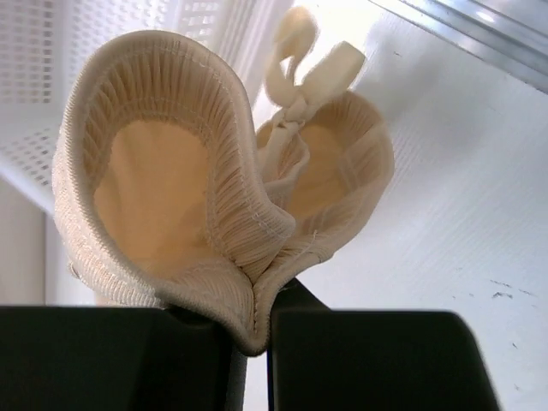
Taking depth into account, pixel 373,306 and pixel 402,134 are 7.2 in apart.
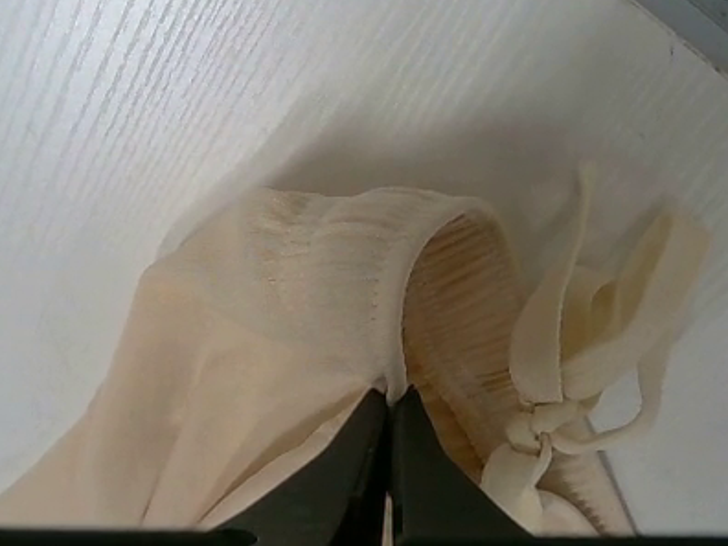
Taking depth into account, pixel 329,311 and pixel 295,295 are 0.5 in apart.
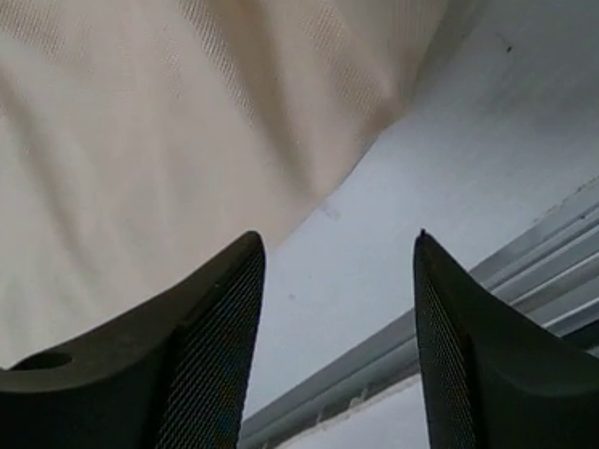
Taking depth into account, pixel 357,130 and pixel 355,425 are 9.0 in apart.
